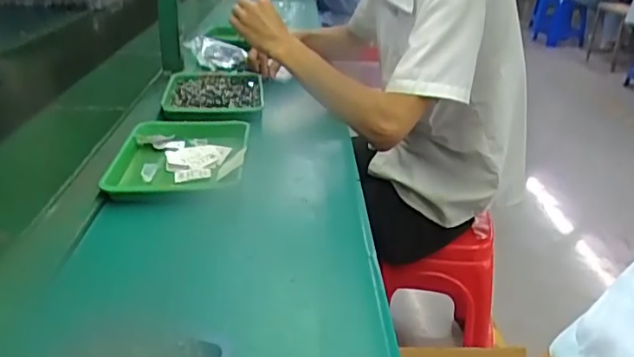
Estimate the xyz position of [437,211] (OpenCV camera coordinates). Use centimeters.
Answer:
(24.0, 6.6, 112.4)

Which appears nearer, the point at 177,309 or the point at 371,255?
the point at 371,255

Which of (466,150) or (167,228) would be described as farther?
(466,150)

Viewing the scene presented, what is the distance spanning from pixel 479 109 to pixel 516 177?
0.207m

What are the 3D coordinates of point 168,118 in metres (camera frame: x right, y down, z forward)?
(-0.230, -0.093, 0.876)

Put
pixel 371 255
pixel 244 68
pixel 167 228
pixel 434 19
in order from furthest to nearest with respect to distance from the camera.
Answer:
1. pixel 244 68
2. pixel 434 19
3. pixel 167 228
4. pixel 371 255

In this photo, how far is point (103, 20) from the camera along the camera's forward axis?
1899 millimetres

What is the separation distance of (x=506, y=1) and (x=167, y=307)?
2.355ft

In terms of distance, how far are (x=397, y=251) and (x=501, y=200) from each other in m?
0.240

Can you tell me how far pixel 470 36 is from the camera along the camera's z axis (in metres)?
0.907

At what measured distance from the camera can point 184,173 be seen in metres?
0.723

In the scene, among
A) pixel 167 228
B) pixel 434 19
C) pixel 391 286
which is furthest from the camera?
pixel 391 286

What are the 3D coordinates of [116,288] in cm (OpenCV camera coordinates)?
(-23.2, 12.7, 65.5)

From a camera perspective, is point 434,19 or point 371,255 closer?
point 371,255

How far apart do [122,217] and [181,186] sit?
73mm

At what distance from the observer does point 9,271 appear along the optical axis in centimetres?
66.5

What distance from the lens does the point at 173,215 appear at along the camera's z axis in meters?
0.630

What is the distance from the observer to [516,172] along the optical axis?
3.833 ft

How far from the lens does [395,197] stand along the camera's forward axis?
1187 mm

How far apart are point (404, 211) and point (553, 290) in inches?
36.06

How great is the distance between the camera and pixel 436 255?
1.222 metres

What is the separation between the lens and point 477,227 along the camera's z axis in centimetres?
129.0

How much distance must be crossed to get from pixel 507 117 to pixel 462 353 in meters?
0.454
